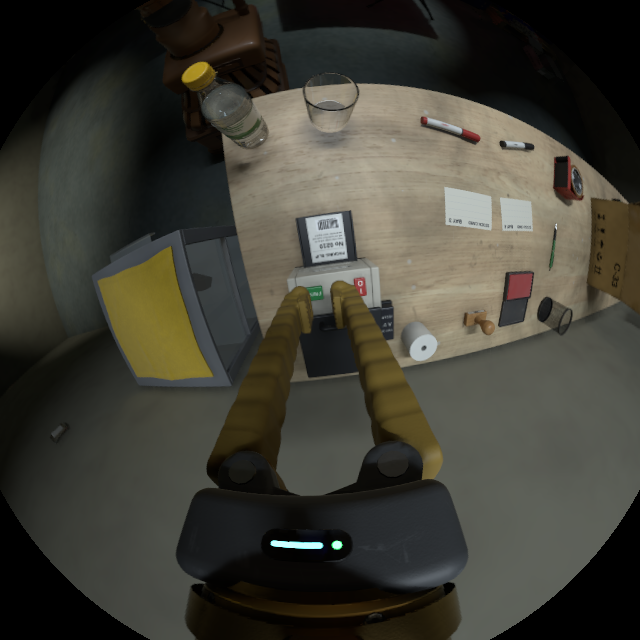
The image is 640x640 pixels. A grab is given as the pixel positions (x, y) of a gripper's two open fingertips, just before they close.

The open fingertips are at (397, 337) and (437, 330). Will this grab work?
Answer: Yes

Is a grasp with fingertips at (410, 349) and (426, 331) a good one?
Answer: No

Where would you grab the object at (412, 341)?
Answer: [[402, 351], [432, 327]]

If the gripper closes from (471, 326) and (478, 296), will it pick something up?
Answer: No

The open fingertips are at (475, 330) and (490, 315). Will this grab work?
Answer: Yes

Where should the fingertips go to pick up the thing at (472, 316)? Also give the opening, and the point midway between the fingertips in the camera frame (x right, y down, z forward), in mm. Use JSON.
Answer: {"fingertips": [[479, 337], [487, 309]], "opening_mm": 66, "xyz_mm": [352, 8, 379]}

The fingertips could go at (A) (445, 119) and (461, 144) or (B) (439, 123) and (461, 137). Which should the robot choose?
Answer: A

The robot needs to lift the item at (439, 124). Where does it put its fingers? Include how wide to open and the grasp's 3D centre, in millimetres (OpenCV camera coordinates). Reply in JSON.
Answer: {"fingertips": [[450, 120], [450, 141]], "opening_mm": 54, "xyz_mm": [254, -369, 254]}

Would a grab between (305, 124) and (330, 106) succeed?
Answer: Yes

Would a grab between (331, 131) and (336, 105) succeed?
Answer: Yes

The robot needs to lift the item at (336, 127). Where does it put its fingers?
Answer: [[299, 111], [359, 116]]

